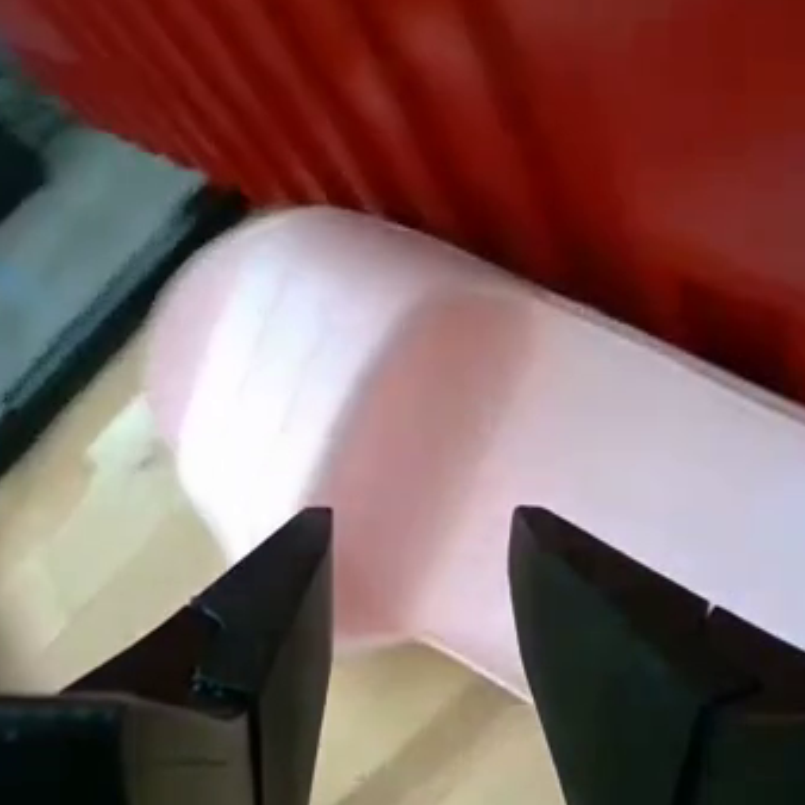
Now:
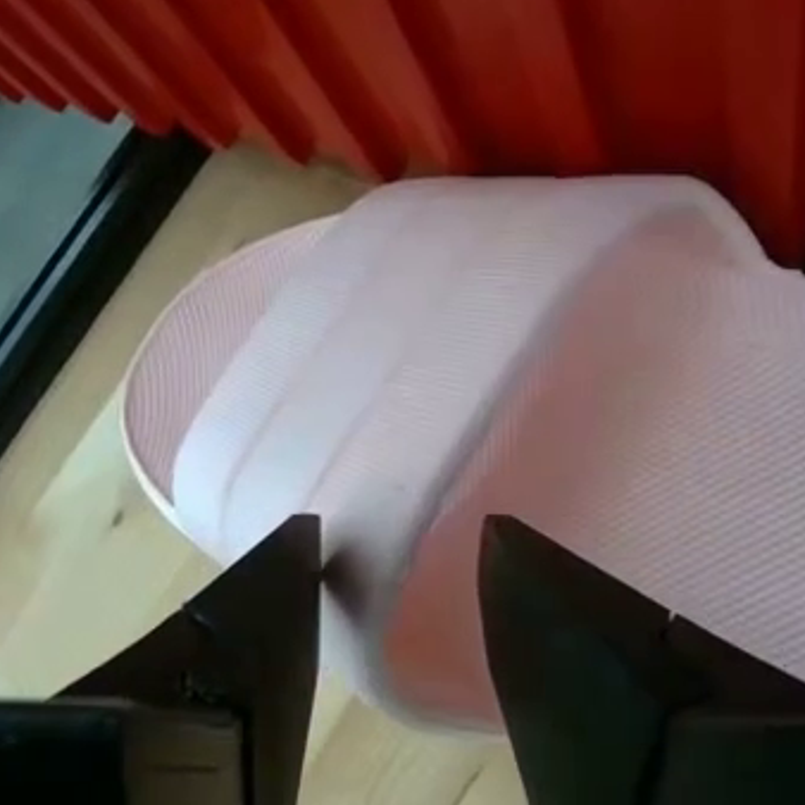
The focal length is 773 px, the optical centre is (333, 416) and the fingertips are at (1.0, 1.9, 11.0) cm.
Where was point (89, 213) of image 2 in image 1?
[163, 234]
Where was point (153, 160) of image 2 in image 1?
[211, 209]
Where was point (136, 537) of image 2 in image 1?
[154, 480]
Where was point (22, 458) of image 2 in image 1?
[83, 409]
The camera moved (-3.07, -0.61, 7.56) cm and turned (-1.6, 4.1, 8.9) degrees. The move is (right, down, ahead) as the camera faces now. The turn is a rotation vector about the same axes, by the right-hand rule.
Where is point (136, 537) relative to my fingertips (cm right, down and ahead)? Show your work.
Match in image 1: (154, 480)
Lens distortion: small
Corrected for the turn = (154, 480) rotated by (1.6, -4.1, -8.9) degrees = (106, 491)
Disparity in y = 491 - 537 = -46 px
Pixels from centre = 491 - 416 = 75 px
Depth = (focal length * move down - pixels from centre * move ahead) / disparity = (773 * (-0.61) - 75 * 7.56) / (-46) = (-471.53 - 567) / (-46) = -1038.53 / (-46) = 22.6 cm
Right of the camera = (x - centre x) * depth / focal length = (136 - 333) * 22.6 / 773 = -5.8 cm
Down from the camera = (y - centre y) * depth / focal length = (537 - 416) * 22.6 / 773 = 3.5 cm
From the fingertips = (right, down, depth) - fingertips = (-5.8, 3.5, 22.6) - (1.0, 1.9, 11.0) = (-6.8, 1.6, 11.6) cm
Between the fingers? no
